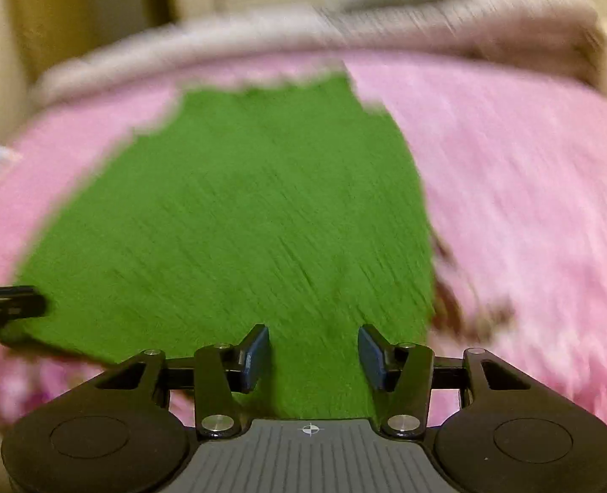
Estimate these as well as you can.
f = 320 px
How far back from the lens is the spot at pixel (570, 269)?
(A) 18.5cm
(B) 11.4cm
(A)
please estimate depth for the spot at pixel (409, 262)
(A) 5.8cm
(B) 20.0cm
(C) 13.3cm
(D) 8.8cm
(B)
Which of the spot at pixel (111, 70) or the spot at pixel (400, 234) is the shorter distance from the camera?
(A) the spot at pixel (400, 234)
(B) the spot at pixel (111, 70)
(A)
